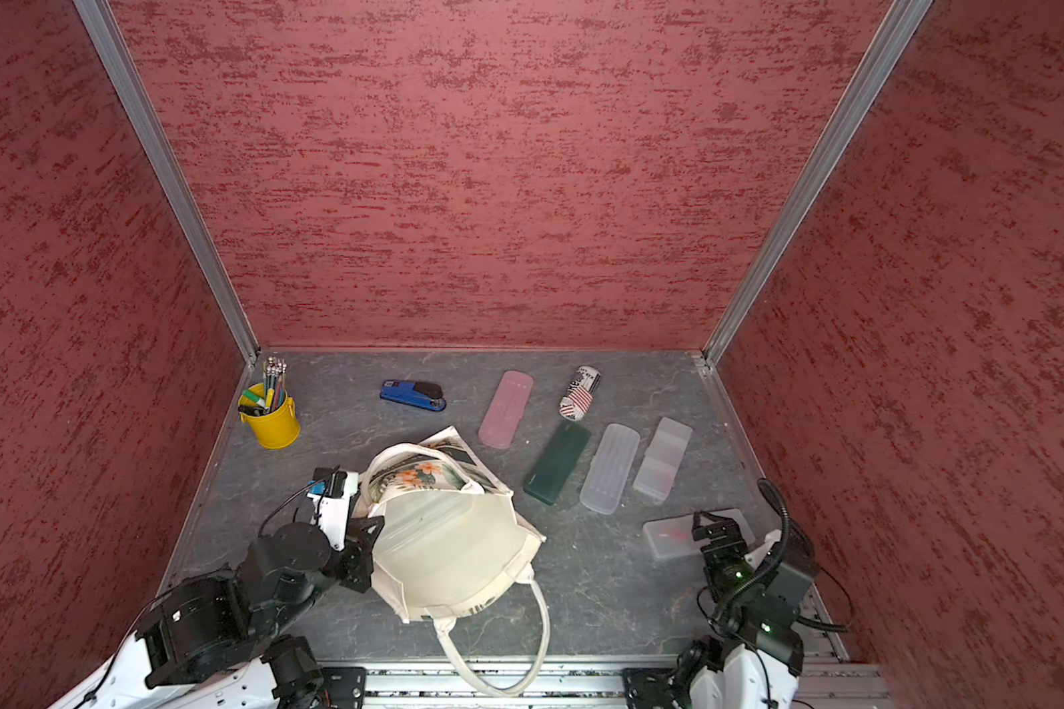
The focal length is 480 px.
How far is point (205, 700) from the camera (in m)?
0.59
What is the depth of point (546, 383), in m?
1.17
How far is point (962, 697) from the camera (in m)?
0.65
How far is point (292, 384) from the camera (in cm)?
117.1
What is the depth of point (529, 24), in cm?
72.4
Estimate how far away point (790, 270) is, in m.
0.99
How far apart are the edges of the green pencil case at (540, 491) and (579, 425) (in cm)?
18.4
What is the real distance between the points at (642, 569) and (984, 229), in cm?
68.7
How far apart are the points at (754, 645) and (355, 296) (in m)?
0.98
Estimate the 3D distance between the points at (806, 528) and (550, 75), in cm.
94.5
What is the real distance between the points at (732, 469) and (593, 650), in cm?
50.0
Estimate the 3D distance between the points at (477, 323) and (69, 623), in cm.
93.4
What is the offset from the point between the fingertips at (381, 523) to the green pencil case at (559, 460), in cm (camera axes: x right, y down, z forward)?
32.0, -3.9, 36.7
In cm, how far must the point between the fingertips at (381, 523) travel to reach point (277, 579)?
22.7
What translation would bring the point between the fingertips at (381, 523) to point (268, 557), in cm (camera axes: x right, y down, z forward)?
-6.6, -2.8, -22.5
